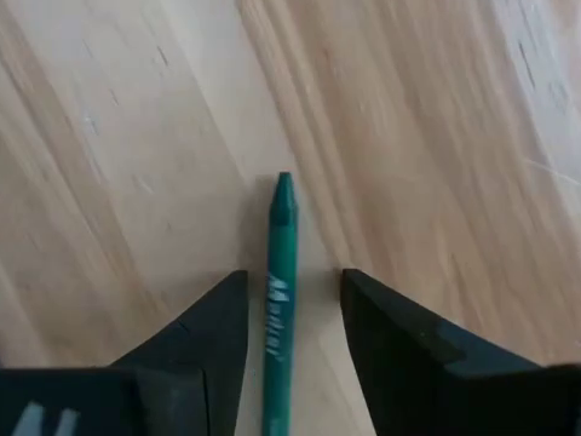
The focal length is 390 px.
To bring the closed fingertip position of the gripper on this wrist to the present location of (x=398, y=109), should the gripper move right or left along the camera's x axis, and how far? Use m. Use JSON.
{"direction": "right", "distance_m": 0.025}

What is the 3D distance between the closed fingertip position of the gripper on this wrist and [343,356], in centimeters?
2.4

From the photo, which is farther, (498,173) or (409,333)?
(498,173)

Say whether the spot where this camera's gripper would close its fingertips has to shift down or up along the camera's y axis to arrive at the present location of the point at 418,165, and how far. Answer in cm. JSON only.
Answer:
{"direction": "up", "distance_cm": 3.2}

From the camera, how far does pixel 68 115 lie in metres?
0.098

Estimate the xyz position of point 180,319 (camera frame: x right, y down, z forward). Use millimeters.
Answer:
(-21, 19, 72)

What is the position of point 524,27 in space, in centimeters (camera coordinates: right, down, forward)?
(5.8, -4.8, 10.2)

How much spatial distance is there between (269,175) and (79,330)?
7.0 centimetres

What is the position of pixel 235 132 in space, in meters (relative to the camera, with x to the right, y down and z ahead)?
(-0.014, -0.022, 0.101)

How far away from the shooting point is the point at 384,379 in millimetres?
79

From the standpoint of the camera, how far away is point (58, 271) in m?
0.104

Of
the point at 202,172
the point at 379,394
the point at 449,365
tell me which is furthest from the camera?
the point at 202,172

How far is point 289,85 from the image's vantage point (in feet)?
0.330

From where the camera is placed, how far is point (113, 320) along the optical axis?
107 mm

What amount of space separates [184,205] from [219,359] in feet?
0.162

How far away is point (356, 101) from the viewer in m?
0.102

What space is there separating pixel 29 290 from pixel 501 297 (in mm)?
132

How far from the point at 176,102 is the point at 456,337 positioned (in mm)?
83

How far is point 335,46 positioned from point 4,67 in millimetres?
86

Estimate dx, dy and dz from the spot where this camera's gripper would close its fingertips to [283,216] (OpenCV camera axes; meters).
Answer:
(-0.005, -0.019, -0.009)

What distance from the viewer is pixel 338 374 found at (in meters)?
0.113

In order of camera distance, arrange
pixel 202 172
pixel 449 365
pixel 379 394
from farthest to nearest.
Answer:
pixel 202 172 → pixel 379 394 → pixel 449 365

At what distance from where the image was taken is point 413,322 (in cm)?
7.5

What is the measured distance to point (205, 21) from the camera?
3.82 inches

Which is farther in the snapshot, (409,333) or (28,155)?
(28,155)

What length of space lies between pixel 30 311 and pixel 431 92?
0.408 feet
